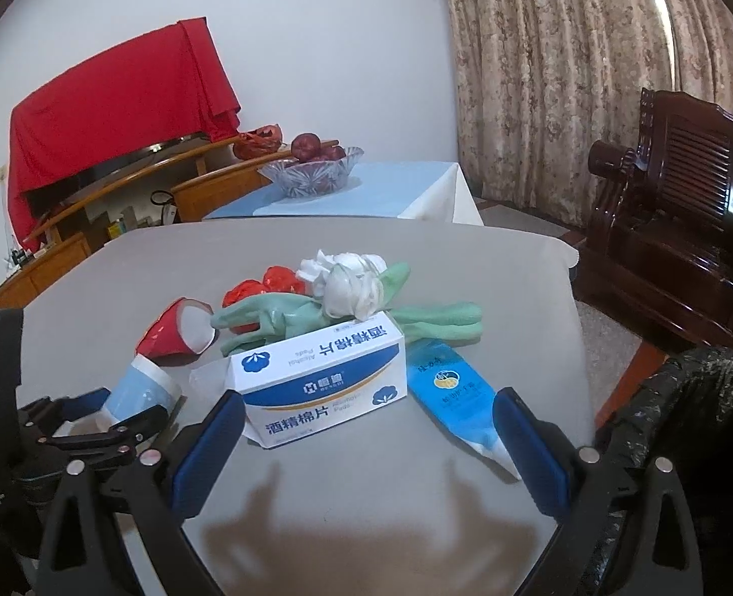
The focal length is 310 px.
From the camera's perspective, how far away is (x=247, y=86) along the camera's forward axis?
53.87 inches

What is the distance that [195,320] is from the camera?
25.8 centimetres

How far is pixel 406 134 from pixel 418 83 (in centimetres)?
43.9

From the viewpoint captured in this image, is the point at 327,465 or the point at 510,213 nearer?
the point at 327,465

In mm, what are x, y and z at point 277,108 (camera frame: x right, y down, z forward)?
(-529, -1120, 1531)

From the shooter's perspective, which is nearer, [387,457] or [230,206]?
[387,457]

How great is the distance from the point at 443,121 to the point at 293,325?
2541 mm

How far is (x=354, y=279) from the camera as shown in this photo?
0.184m

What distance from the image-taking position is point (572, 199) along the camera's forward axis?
1578 mm

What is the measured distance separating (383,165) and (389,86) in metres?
1.393

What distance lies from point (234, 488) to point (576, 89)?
84.48 inches

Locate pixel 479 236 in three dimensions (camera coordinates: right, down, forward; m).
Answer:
(0.155, -0.086, 0.402)

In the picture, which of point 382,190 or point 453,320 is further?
point 382,190

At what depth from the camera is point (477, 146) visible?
2.114 meters

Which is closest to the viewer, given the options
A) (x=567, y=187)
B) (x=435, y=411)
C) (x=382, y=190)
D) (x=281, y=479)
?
(x=281, y=479)

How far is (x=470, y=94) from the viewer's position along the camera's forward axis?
192.1cm

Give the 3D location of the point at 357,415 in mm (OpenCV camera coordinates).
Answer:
(-6, 76, 191)

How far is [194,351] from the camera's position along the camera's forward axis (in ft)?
0.833

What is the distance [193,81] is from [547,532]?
1641mm

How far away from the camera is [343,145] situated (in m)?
1.871

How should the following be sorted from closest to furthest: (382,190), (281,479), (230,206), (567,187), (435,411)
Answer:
1. (281,479)
2. (435,411)
3. (382,190)
4. (230,206)
5. (567,187)

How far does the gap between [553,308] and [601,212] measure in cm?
94.5

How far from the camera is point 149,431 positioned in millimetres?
152
